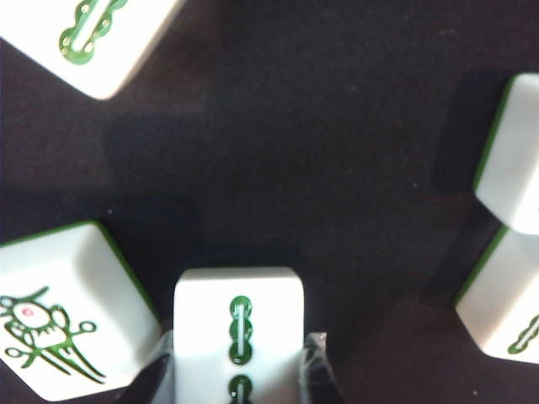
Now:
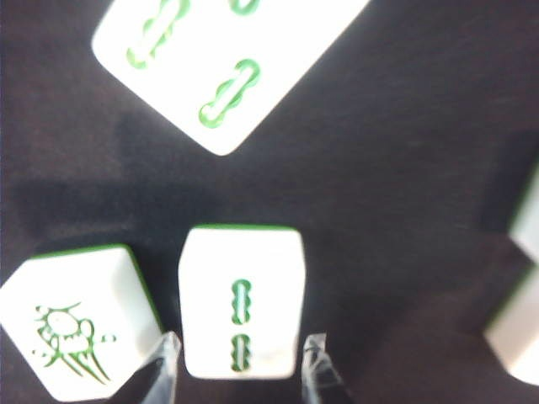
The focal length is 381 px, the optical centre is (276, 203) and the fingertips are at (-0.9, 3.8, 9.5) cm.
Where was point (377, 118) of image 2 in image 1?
[309, 59]
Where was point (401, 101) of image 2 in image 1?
[334, 36]
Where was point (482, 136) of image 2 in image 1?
[434, 78]
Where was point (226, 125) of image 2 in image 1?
[98, 59]
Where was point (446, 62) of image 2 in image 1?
out of view
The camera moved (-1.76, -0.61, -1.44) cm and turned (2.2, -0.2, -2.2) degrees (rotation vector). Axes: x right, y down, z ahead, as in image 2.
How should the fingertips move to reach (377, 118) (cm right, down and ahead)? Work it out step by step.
Match in image 1: (309, 59)
Lens distortion: small
Corrected for the turn = (309, 59) rotated by (-2.2, 0.2, 2.2) degrees = (315, 77)
Shift in x = 315 - 377 = -62 px
Pixels from centre = 315 - 276 = 39 px
Depth = (focal length * move right - pixels from centre * move ahead) / shift = (381 * (-1.76) - 39 * (-1.44)) / (-62) = (-670.56 - (-56.16)) / (-62) = -614.4 / (-62) = 9.9 cm
Right of the camera = (x - centre x) * depth / focal length = (377 - 276) * 9.9 / 381 = 2.6 cm
Down from the camera = (y - centre y) * depth / focal length = (118 - 203) * 9.9 / 381 = -2.2 cm
Offset = (right, down, depth) - fingertips = (2.6, -2.2, 9.9) - (-0.9, 3.8, 9.5) = (3.5, -6.0, 0.4) cm
If I closed now, would that point be between the fingertips? no
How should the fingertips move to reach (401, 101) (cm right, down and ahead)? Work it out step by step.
Match in image 1: (334, 36)
Lens distortion: small
Corrected for the turn = (334, 36) rotated by (-2.2, 0.2, 2.2) degrees = (340, 55)
Shift in x = 340 - 401 = -61 px
Pixels from centre = 340 - 276 = 64 px
Depth = (focal length * move right - pixels from centre * move ahead) / shift = (381 * (-1.76) - 64 * (-1.44)) / (-61) = (-670.56 - (-92.16)) / (-61) = -578.4 / (-61) = 9.5 cm
Right of the camera = (x - centre x) * depth / focal length = (401 - 276) * 9.5 / 381 = 3.1 cm
Down from the camera = (y - centre y) * depth / focal length = (101 - 203) * 9.5 / 381 = -2.5 cm
Offset = (right, down, depth) - fingertips = (3.1, -2.5, 9.5) - (-0.9, 3.8, 9.5) = (4.0, -6.3, 0.0) cm
If I closed now, would that point be between the fingertips? no
